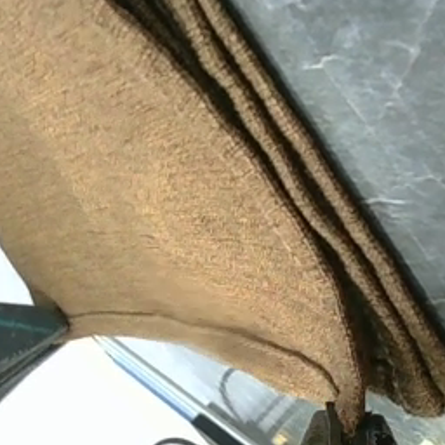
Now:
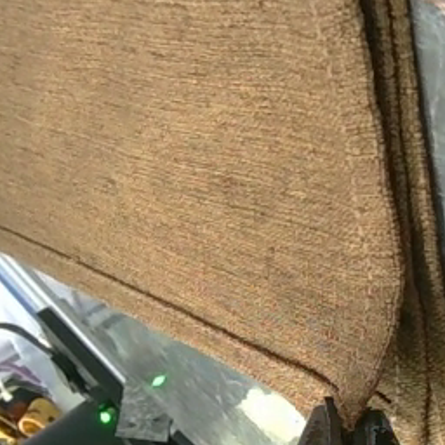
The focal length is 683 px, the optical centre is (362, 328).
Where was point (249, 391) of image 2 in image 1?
hidden
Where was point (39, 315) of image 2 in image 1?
[194, 422]
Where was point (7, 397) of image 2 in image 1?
out of view
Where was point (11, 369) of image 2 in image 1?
out of view
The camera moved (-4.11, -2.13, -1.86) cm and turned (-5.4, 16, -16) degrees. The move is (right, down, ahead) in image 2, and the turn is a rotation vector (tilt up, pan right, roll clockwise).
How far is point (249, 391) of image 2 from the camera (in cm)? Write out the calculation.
Match in image 1: hidden, so can't triangulate
Estimated depth ≈ 25.3 cm
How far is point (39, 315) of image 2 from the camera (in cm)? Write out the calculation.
Match in image 1: (194, 422)
Lens distortion: small
With the camera's turn undone = (194, 422) rotated by (5.4, -16, 16) degrees = (-39, 281)
Parallax in x = -39 − 39 = -78 px
Pixels from centre = -39 − 362 = -401 px
Depth = (focal length × move right − pixels from centre × move ahead) ÷ parallax = (683 × (-4.11) − (-401) × (-1.86)) ÷ (-78) = (-2807.13 − 745.86) ÷ (-78) = -3552.99 ÷ (-78) = 45.6 cm
